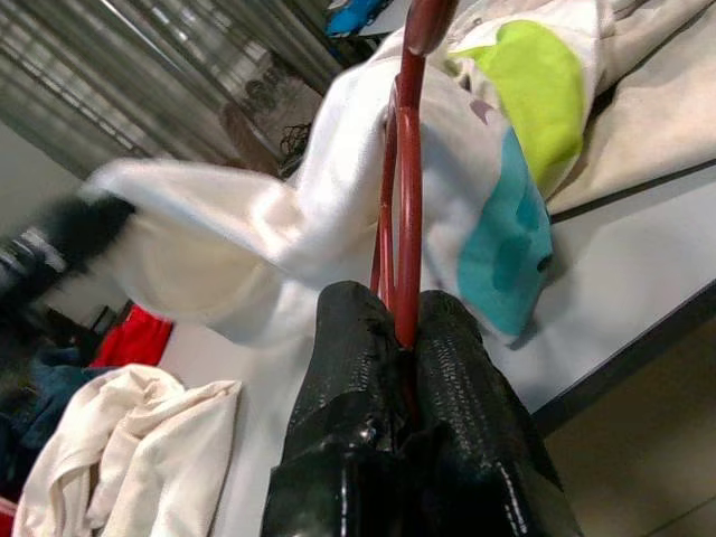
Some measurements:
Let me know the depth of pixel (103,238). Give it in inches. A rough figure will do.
8
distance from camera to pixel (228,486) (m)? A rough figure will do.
0.30
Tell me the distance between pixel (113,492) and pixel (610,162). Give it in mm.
435
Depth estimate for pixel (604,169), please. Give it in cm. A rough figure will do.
21
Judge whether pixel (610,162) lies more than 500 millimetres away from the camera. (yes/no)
No
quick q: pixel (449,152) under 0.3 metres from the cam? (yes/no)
Yes
